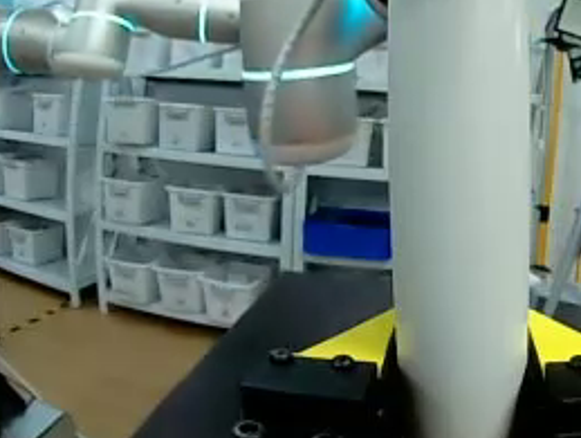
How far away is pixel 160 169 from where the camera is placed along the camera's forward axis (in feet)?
9.778

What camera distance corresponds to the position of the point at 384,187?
8.982 ft

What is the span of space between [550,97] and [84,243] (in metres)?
2.822

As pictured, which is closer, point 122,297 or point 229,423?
point 229,423

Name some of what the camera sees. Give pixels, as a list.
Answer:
- pipette (456, 135)

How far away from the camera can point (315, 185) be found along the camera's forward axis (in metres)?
2.821

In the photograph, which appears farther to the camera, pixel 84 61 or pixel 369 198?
pixel 369 198

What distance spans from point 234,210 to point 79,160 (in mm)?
1210

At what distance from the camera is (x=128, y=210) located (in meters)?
2.549

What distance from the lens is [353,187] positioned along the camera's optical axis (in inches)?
109.36

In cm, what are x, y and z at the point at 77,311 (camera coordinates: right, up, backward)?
(-135.6, -58.5, -268.9)

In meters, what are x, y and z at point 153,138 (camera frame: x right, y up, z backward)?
(-0.772, 0.401, -2.518)

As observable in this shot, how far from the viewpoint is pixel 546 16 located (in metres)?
2.324

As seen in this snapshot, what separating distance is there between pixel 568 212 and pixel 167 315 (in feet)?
7.866

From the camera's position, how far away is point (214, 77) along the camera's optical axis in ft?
7.767

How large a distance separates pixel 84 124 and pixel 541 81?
2664mm

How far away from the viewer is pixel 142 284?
257.3 cm

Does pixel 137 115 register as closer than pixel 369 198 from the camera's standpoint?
Yes
